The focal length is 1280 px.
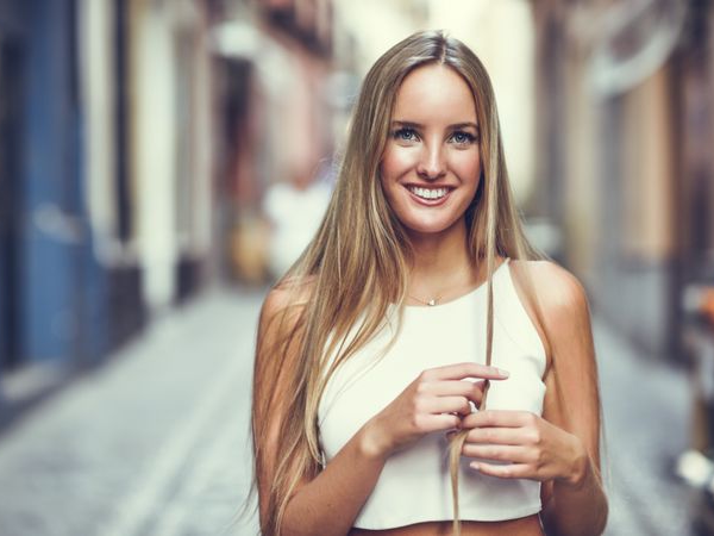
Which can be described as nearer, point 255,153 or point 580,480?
point 580,480

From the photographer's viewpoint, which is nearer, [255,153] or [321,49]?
[255,153]

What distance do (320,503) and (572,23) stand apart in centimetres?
1759

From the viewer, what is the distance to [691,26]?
10.9 metres

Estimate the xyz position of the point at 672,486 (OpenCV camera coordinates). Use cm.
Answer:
(161, 111, 652)

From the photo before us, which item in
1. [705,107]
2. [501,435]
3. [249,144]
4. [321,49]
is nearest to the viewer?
[501,435]

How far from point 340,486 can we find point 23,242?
865 centimetres

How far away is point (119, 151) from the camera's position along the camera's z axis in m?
13.0

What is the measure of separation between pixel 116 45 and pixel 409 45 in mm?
11094

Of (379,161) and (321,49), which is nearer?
(379,161)

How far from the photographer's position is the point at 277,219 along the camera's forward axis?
687 inches

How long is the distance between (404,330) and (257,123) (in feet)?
77.1

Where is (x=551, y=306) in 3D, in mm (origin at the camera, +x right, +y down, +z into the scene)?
(312, 62, 2050)

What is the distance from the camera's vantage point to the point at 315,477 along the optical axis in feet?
6.76

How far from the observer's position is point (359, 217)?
6.73ft

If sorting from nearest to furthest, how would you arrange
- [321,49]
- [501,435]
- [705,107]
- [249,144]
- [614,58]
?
[501,435]
[705,107]
[614,58]
[249,144]
[321,49]

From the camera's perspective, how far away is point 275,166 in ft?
92.5

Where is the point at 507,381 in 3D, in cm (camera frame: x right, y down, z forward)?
(24, 18, 200)

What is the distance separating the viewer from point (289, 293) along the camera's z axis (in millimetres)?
2126

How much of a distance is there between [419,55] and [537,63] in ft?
73.7

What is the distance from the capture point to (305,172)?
23445 millimetres

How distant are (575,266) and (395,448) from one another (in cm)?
1715

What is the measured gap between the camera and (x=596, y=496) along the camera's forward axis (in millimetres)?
2021
